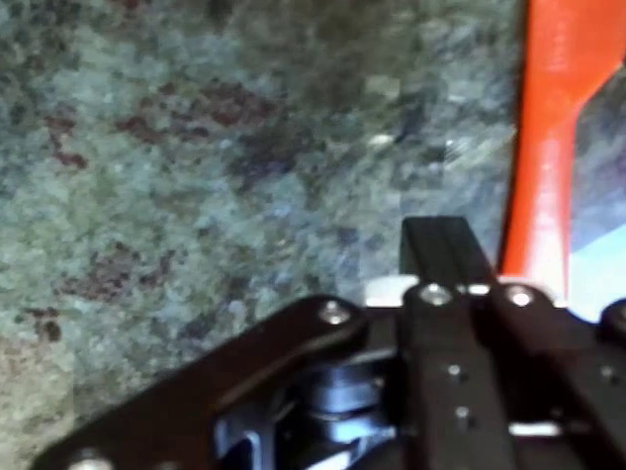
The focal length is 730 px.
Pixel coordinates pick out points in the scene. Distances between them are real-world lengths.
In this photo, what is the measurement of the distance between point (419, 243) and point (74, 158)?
0.10 m

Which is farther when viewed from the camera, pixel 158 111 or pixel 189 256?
pixel 189 256

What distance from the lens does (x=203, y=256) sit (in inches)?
8.11

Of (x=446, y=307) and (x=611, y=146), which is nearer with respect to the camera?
(x=446, y=307)

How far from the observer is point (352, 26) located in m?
0.17

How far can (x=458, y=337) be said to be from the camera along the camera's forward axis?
0.376ft

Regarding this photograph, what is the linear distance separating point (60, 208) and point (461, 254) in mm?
114

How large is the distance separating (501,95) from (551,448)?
10.1 cm

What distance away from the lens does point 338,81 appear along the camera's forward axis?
0.574 ft

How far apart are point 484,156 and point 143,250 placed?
9.7 cm

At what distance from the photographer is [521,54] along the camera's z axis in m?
0.17

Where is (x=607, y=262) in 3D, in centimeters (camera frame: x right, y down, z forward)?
(7.9, 0.7, 19.8)

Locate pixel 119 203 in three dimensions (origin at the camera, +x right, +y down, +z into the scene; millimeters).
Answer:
(-53, -9, 198)

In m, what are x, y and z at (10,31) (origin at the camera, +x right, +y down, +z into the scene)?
(-0.074, -0.050, 0.173)

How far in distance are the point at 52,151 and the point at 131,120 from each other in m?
0.02

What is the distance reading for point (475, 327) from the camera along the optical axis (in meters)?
0.12

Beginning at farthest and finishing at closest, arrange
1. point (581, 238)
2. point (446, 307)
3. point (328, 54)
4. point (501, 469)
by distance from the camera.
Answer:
point (581, 238) > point (328, 54) > point (446, 307) > point (501, 469)

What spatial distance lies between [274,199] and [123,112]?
0.04 m

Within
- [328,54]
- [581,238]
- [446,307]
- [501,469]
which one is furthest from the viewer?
[581,238]

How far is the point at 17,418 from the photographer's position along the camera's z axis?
24.7 cm

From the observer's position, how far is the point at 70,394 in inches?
9.41

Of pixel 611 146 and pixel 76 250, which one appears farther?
pixel 76 250

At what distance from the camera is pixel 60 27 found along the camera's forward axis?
172 mm
